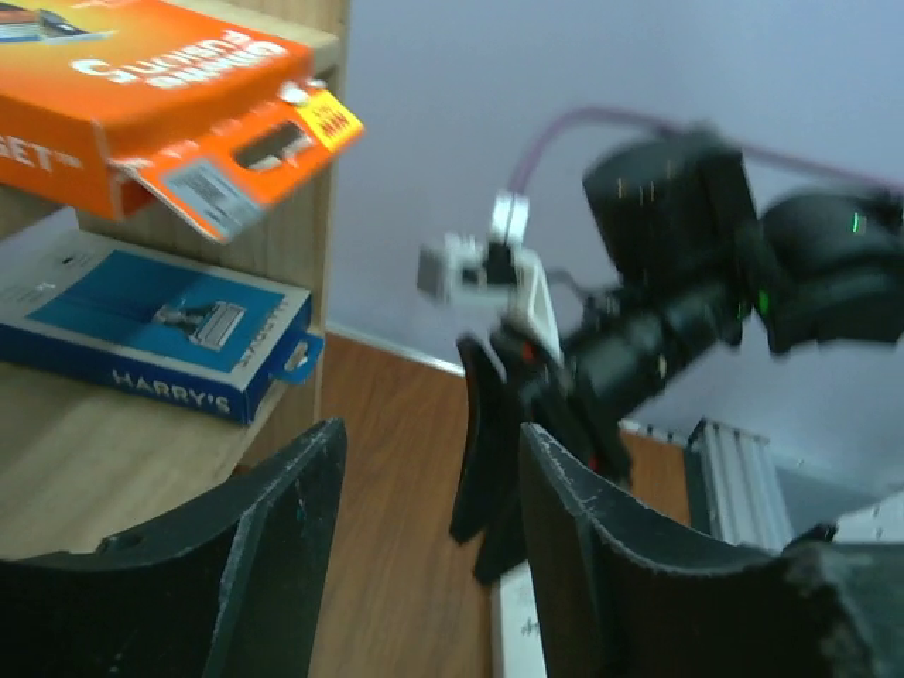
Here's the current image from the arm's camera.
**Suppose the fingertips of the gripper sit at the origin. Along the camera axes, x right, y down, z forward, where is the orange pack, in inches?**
(-2.8, -3.3, -0.7)

